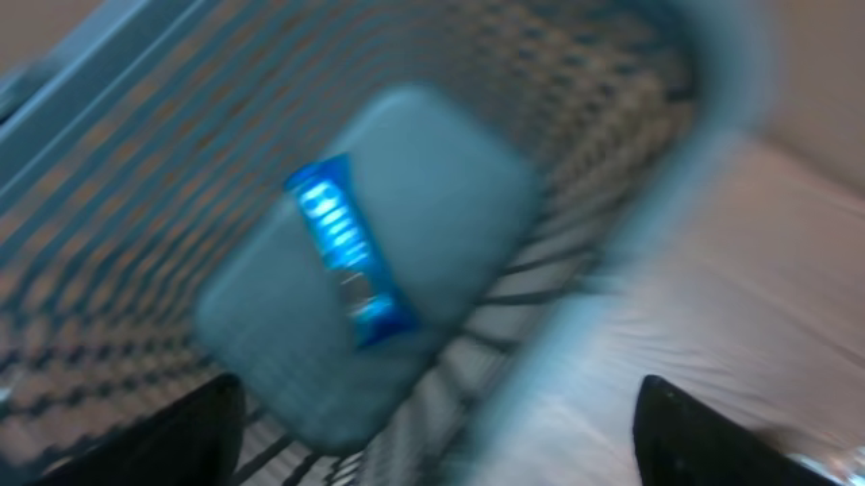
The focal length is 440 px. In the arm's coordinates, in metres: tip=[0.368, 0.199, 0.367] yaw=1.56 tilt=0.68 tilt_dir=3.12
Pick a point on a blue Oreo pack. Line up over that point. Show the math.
Blue Oreo pack: at (380, 311)
Going straight down, the gripper lands at: (429, 355)
Error right in the picture ≈ -0.049 m
Error up in the picture ≈ 0.042 m
Picture right, in the arm's axes = (cos(yaw), sin(yaw)) = (cos(1.56), sin(1.56)) = (0.011, 1.000)
Picture up, in the arm's axes = (-sin(yaw), cos(yaw)) = (-1.000, 0.011)
Move = error right * picture right + error up * picture up = -0.049 * (0.011, 1.000) + 0.042 * (-1.000, 0.011) = (-0.043, -0.049) m
Target = tip + move = (0.368, 0.199) + (-0.043, -0.049) = (0.325, 0.150) m
Length of the move = sqrt((-0.043)^2 + (-0.049)^2) = 0.065 m
Lined up before the move (within 0.02 m)? 0.065 >= 0.02, so no
